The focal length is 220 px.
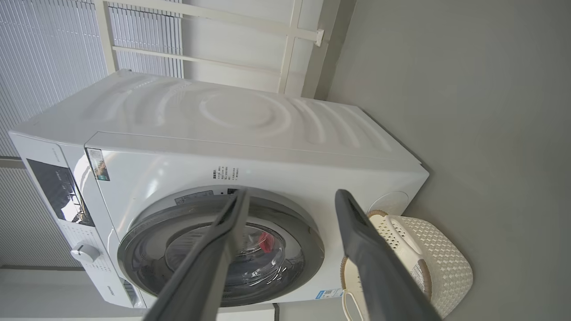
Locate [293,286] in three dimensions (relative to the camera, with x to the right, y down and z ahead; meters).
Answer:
(0.024, 0.368, 0.630)

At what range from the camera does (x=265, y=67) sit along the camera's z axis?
116.7 cm

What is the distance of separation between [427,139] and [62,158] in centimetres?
75.2

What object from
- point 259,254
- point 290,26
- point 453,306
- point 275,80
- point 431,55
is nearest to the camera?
point 453,306

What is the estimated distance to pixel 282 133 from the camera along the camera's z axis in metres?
0.510

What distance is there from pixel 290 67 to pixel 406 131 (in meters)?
0.784

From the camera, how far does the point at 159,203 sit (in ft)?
1.390

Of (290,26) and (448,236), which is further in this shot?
(290,26)

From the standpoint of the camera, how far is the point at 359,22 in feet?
2.864

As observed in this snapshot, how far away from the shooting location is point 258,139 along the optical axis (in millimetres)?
467

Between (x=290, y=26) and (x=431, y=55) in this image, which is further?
(x=290, y=26)

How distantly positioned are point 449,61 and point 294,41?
76.0 cm

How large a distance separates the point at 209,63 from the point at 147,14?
1.051 feet

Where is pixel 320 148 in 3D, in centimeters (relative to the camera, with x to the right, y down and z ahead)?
(7.8, -2.5, 48.9)

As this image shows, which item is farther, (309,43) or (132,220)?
(309,43)

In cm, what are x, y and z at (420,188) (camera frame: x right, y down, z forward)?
(34.4, 7.5, 55.4)

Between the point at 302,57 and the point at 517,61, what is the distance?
3.127 feet

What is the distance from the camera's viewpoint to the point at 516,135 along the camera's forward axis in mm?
355

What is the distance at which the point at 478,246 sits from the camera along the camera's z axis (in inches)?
16.09

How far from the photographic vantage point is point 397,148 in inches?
22.20

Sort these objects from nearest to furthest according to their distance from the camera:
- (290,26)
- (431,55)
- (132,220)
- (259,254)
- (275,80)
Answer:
(132,220)
(431,55)
(259,254)
(290,26)
(275,80)

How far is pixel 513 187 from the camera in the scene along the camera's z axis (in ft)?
1.171

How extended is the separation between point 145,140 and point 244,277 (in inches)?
19.28
